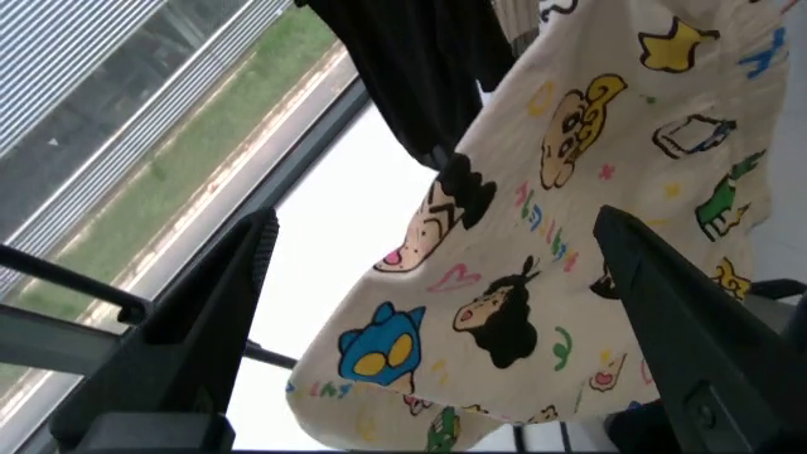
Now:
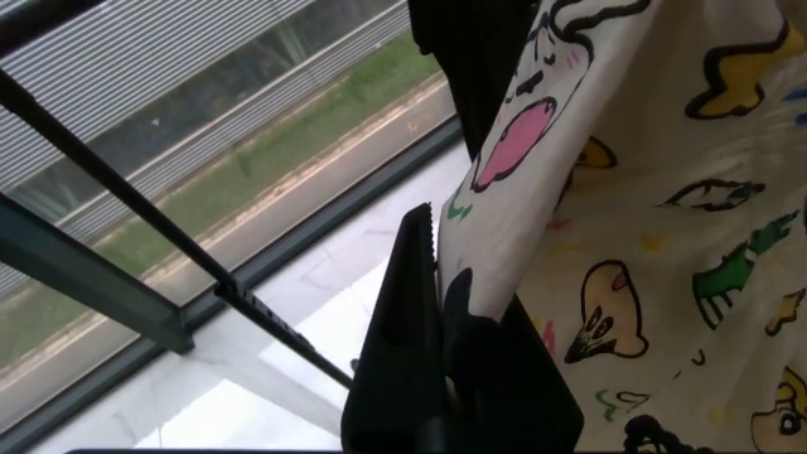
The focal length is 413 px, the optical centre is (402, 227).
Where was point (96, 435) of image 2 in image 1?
out of view
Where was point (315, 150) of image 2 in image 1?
[243, 137]
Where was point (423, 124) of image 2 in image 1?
[350, 86]
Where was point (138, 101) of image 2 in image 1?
[22, 122]
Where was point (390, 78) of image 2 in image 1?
[303, 45]
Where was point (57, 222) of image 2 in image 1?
out of view
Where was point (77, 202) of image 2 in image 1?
out of view
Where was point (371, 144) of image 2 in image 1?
[300, 118]
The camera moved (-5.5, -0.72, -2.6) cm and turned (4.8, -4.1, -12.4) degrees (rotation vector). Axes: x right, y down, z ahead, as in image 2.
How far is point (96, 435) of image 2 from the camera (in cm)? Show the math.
Same point in image 1: out of view, so can't triangulate
Estimated depth ≈ 108.9 cm
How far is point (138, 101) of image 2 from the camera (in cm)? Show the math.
Same point in image 1: (22, 122)
Lens distortion: small
Without the rotation = (22, 122) rotated by (-4.8, 4.1, 12.4) degrees = (106, 94)
Shift in x = 106 - 138 = -32 px
Pixels from centre = 106 - 402 = -296 px
Depth = (focal length × move right - pixels from centre × move ahead) / shift = (413 × (-5.5) - (-296) × (-2.6)) / (-32) = (-2271.5 - 769.6) / (-32) = -3041.1 / (-32) = 95.0 cm
